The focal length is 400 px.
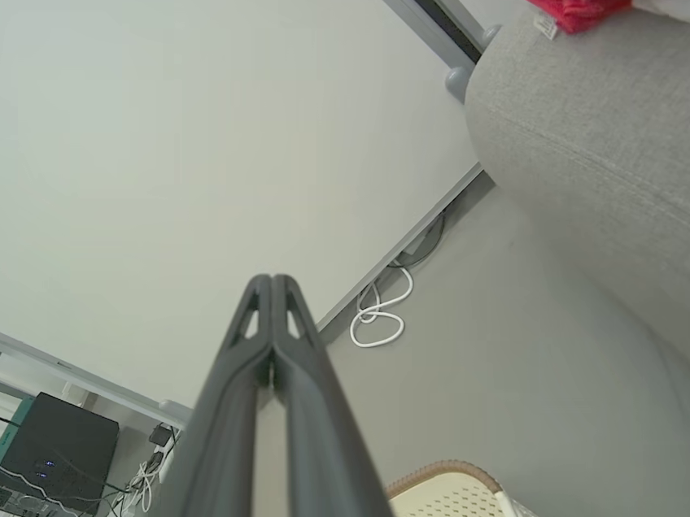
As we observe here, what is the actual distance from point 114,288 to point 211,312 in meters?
0.210

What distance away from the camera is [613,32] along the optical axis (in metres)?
0.279

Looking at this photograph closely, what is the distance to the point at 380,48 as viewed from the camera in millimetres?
655

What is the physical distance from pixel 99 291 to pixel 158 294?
120mm

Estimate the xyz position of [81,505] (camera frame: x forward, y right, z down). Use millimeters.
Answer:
(1529, -1144, 1091)

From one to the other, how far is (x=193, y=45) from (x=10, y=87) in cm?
29.9

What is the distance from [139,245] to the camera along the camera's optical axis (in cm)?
72.3

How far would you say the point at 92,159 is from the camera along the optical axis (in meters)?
0.627

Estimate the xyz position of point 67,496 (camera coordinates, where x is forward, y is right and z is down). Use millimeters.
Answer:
(1505, -1193, 1042)

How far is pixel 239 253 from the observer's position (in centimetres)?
78.1

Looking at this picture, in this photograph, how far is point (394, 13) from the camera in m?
0.634

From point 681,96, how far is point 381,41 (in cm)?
51.1

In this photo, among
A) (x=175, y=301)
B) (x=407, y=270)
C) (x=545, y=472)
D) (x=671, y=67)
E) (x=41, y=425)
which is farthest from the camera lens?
(x=41, y=425)

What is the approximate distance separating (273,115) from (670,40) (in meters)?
0.533

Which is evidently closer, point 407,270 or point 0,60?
point 0,60

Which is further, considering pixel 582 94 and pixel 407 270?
pixel 407 270

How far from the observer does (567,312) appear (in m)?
0.607

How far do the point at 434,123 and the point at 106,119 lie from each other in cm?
56.2

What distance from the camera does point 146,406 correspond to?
94.6cm

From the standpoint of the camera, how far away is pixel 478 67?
0.446 metres

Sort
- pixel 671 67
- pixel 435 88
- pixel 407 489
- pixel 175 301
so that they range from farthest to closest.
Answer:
pixel 175 301 → pixel 435 88 → pixel 407 489 → pixel 671 67

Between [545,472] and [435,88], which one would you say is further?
[435,88]

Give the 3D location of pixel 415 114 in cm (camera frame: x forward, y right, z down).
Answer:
(72.2, 11.8, -24.9)
